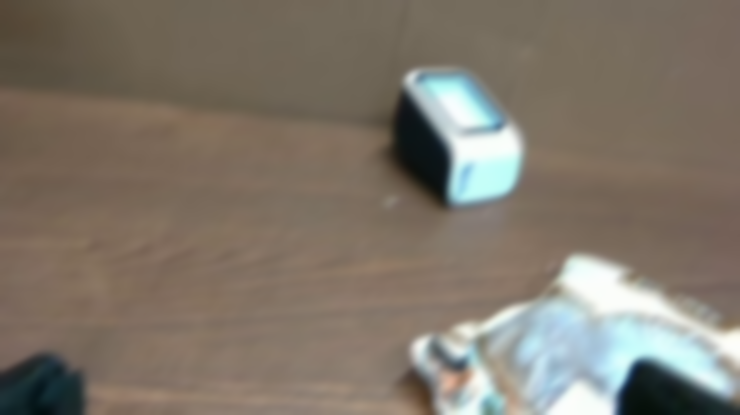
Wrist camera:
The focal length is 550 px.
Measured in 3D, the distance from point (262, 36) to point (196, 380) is 15.5 inches.
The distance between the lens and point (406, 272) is 16.4 inches.
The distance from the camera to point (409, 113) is 20.9 inches.
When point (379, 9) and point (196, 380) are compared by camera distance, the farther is point (379, 9).
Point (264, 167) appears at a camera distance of 20.0 inches.
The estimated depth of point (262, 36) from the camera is 22.6 inches.
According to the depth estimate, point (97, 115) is 20.9 inches from the camera.
